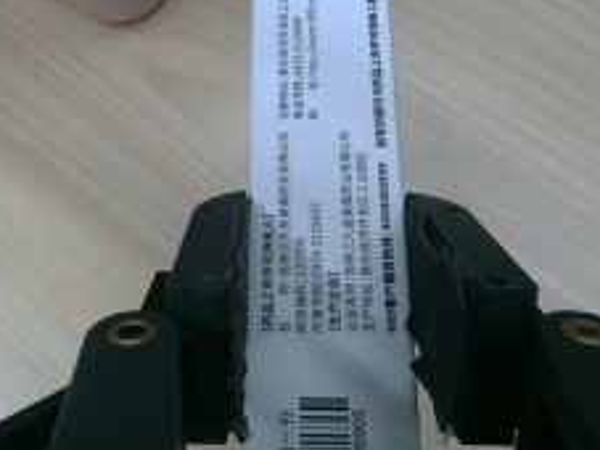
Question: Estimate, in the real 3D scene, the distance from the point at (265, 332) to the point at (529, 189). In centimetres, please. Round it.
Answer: About 17cm.

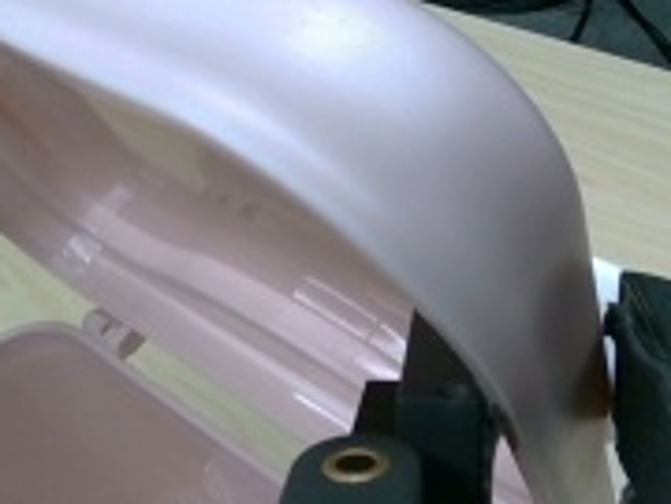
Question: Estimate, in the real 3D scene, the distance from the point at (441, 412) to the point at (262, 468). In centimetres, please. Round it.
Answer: About 17cm.

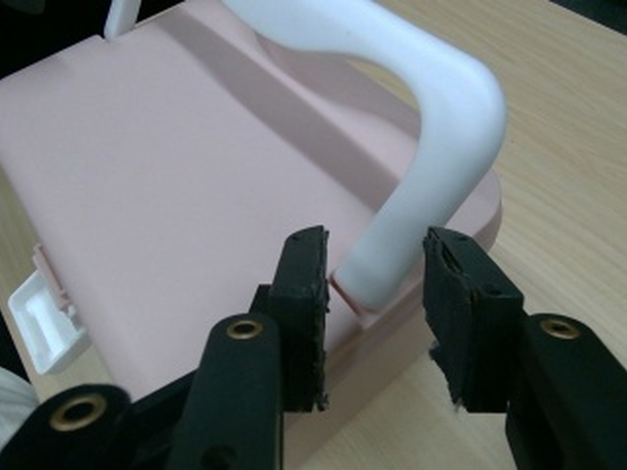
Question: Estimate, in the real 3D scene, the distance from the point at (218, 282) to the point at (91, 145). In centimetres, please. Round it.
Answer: About 10cm.

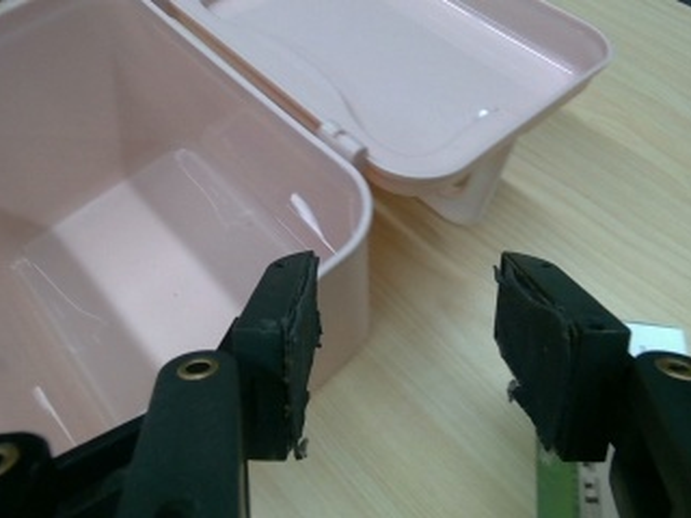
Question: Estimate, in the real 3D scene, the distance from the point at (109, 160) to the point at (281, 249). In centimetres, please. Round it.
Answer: About 13cm.

